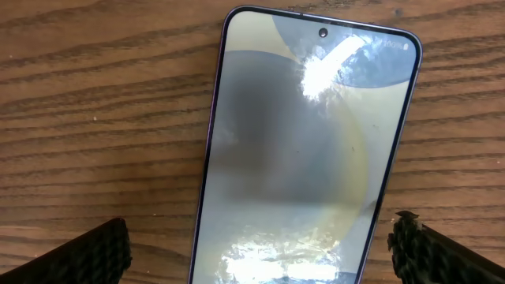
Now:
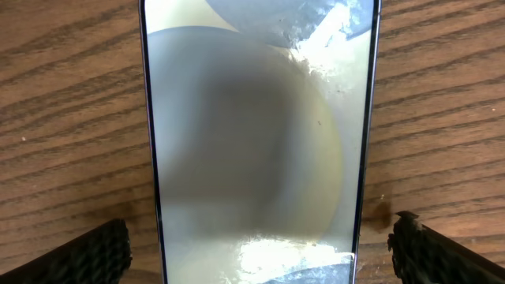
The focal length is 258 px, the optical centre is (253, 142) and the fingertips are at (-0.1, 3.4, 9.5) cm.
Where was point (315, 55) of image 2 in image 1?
[360, 93]
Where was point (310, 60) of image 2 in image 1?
[355, 96]
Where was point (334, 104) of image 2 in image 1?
[368, 136]
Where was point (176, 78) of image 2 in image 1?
[240, 91]
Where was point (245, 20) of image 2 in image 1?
[307, 55]
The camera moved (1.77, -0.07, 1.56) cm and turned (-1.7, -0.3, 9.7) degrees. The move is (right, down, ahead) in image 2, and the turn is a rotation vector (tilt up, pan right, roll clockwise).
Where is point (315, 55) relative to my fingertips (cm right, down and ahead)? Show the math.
In image 1: (360, 93)
Lens distortion: small
With the camera's turn undone = (360, 93) rotated by (1.7, 0.3, -9.7) degrees = (352, 67)
Parallax in x = 352 - 315 = 37 px
Pixels from centre = 352 - 253 = 99 px
Depth = (focal length · move right - pixels from centre · move ahead) / parallax = (258 · 1.77 - 99 · 1.56) / 37 = (456.66 - 154.44) / 37 = 302.22 / 37 = 8.2 cm
Right of the camera = (x - centre x) · depth / focal length = (315 - 253) · 8.2 / 258 = 2.0 cm
Down from the camera = (y - centre y) · depth / focal length = (55 - 142) · 8.2 / 258 = -2.8 cm
From the fingertips = (right, down, depth) - fingertips = (2.0, -2.8, 8.2) - (-0.1, 3.4, 9.5) = (2.1, -6.2, -1.3) cm
Between the fingers? no
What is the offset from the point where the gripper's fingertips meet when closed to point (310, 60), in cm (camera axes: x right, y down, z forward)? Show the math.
In image 1: (355, 96)
Lens distortion: small
With the camera's turn undone = (355, 96) rotated by (1.7, 0.3, -9.7) degrees = (347, 71)
Parallax in x = 347 - 310 = 37 px
Pixels from centre = 347 - 253 = 94 px
Depth = (focal length · move right - pixels from centre · move ahead) / parallax = (258 · 1.77 - 94 · 1.56) / 37 = (456.66 - 146.64) / 37 = 310.02 / 37 = 8.4 cm
Right of the camera = (x - centre x) · depth / focal length = (310 - 253) · 8.4 / 258 = 1.9 cm
Down from the camera = (y - centre y) · depth / focal length = (60 - 142) · 8.4 / 258 = -2.7 cm
From the fingertips = (right, down, depth) - fingertips = (1.9, -2.7, 8.4) - (-0.1, 3.4, 9.5) = (2.0, -6.1, -1.1) cm
Between the fingers? no
